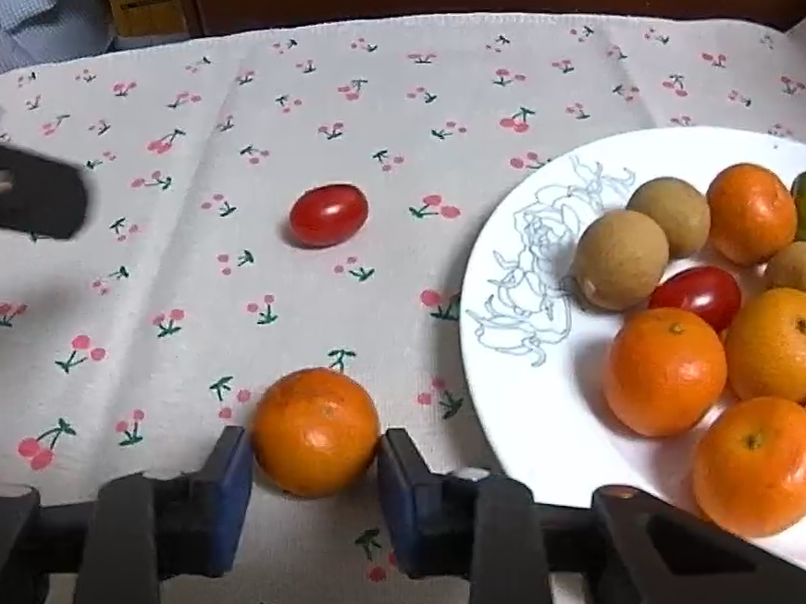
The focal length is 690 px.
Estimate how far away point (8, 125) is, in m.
0.343
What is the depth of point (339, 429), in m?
0.139
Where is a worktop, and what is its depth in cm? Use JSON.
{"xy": [136, 78], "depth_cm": 35.0}
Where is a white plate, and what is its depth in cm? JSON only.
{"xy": [515, 253], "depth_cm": 20.4}
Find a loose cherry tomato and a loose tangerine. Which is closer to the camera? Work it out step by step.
Loose cherry tomato: at (328, 214), depth ≈ 23.0 cm
Loose tangerine: at (314, 443), depth ≈ 13.7 cm
Compare the depths: 13.7 < 23.0
Answer: loose tangerine
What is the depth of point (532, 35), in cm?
32.5
